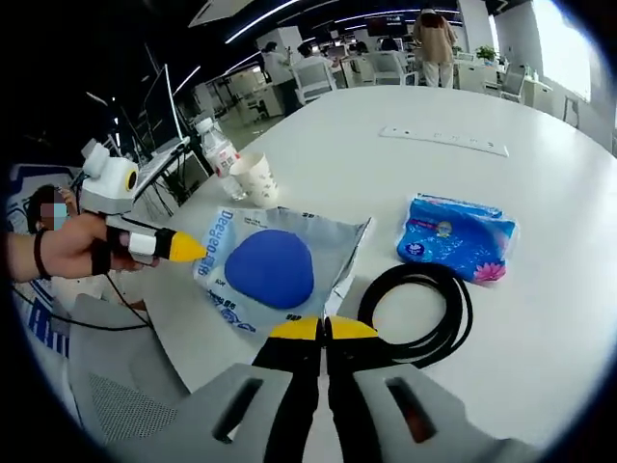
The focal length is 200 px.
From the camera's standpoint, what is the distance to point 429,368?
0.404 feet

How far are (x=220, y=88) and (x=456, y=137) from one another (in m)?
5.516

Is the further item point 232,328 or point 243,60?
point 243,60

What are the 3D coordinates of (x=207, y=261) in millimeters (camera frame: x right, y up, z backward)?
(-134, -44, -219)

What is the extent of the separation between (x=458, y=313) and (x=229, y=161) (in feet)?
1.314

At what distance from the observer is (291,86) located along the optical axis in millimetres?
3018

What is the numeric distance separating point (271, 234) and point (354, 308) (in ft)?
0.372

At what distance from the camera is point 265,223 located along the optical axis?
0.225 metres

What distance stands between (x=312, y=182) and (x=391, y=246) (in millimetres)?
190

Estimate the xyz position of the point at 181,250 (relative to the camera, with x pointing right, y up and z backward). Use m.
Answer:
(-0.151, -0.028, -0.189)

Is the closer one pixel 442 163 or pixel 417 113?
pixel 442 163

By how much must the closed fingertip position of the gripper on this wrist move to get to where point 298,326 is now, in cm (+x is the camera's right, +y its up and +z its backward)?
(-2.1, 0.6, 3.8)

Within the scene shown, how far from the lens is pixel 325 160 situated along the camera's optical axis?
40.0 cm

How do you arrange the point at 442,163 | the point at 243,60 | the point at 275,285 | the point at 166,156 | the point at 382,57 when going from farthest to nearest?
the point at 243,60 → the point at 382,57 → the point at 166,156 → the point at 442,163 → the point at 275,285

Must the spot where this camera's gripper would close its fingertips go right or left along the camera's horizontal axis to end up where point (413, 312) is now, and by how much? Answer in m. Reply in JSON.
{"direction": "right", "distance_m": 0.079}

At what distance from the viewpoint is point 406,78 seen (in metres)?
1.851

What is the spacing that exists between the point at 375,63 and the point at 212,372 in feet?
9.859

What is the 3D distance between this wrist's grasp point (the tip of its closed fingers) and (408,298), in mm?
92

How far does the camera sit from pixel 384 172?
0.319m

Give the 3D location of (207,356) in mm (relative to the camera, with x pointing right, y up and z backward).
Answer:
(-135, -161, -184)

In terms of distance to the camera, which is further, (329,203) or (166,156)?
(166,156)

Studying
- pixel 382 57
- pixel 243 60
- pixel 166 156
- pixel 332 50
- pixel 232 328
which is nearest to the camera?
pixel 232 328

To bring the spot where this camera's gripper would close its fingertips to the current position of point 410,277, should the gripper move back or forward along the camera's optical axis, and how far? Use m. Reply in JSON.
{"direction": "forward", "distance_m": 0.057}

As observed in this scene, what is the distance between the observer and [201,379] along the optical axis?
0.162m

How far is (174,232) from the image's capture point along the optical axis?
0.192 m

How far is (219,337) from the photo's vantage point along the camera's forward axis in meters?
0.200

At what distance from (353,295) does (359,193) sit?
160 millimetres
